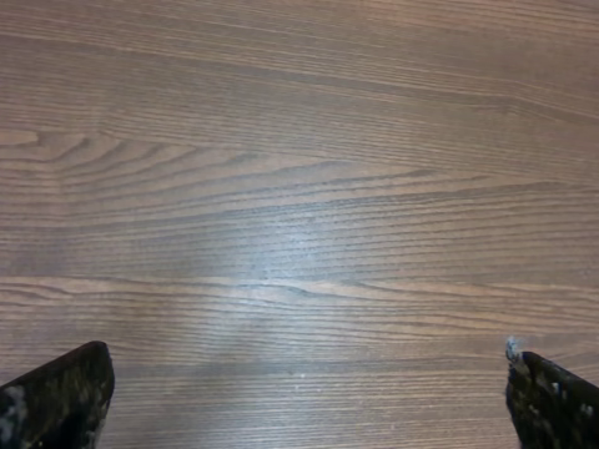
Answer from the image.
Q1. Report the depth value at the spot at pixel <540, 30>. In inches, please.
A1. Looks like 19.9in.

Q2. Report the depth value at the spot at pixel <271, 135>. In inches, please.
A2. Looks like 15.8in.

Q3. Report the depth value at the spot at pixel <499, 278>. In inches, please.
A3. Looks like 16.6in.

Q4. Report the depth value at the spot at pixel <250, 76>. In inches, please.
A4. Looks like 16.1in.

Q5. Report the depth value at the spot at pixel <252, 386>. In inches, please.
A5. Looks like 13.8in.

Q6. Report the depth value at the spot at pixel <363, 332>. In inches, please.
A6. Looks like 15.0in.

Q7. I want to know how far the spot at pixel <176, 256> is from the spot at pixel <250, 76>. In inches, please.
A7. My estimate is 7.5in.

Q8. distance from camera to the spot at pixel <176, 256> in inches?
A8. The depth is 14.1in.

